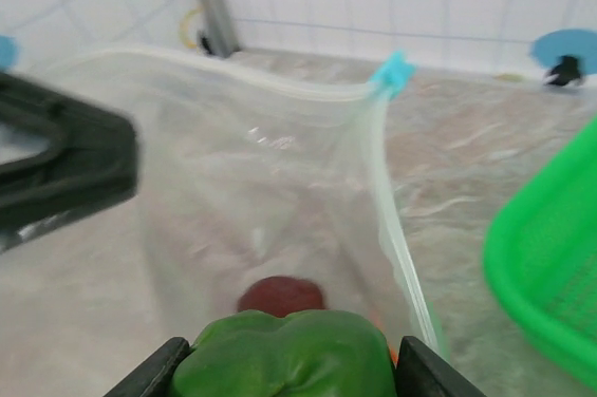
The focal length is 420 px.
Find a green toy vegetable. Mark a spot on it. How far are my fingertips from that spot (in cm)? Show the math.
Where the fingertips would meet: pixel (293, 360), depth: about 9.5 cm
Green toy vegetable: pixel (296, 388), depth: about 7.5 cm
Forward = object depth - fingertip depth = 7.5 - 9.5 = -2.0 cm
Right of the fingertips: about 0.0 cm
Down from the fingertips: about -0.2 cm
Distance = sqrt(forward^2 + right^2 + down^2) = sqrt((-2.0)^2 + 0.0^2 + (-0.2)^2) = 2.0 cm
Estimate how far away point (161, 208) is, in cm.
52.7
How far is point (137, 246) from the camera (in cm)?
50.5
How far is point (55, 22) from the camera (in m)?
0.56
